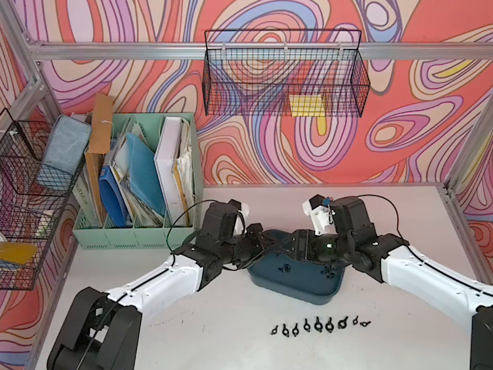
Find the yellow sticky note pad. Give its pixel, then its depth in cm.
(314, 108), 84.4 cm
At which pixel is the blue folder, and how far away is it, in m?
(143, 178), 0.960 m
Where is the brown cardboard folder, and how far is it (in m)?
(102, 140), 0.874 m
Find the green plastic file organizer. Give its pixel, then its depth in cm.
(144, 195), 96.9 cm
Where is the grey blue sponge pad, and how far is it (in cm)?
(67, 141), 82.4 cm
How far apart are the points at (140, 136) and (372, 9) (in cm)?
66.0
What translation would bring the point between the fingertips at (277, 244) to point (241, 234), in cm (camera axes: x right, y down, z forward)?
-8.1, -2.5, -6.0
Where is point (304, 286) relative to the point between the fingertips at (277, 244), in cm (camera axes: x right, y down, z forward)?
7.2, 11.0, 7.3
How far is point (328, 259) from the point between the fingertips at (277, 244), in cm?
15.2
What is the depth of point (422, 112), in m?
1.07
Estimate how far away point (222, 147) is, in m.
1.16
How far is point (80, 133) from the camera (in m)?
0.83
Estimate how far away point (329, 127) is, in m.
1.11
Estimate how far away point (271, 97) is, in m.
1.03
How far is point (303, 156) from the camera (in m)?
1.18
